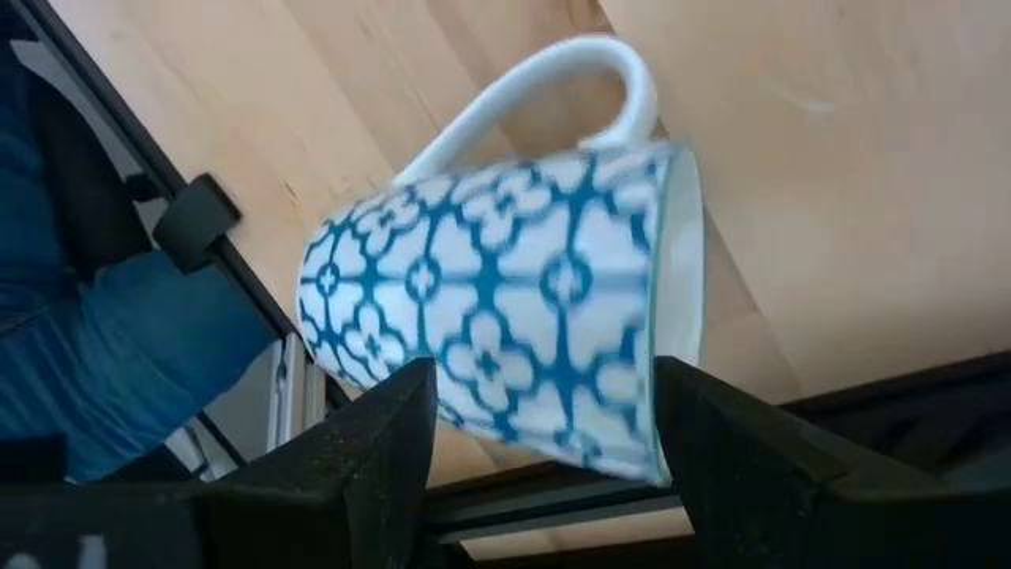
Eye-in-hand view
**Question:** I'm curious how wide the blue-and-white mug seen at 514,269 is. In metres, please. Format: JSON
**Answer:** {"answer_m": 0.099}

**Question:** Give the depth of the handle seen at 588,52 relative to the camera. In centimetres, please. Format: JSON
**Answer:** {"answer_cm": 14.3}

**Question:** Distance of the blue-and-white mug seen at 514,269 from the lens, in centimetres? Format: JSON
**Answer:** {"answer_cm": 10.9}

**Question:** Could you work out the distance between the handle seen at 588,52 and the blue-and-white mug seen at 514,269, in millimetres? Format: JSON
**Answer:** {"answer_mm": 74}

